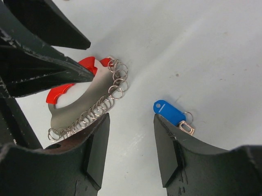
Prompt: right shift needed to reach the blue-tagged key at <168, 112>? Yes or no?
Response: Yes

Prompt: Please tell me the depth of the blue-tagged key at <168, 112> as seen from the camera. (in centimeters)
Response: 22 cm, roughly.

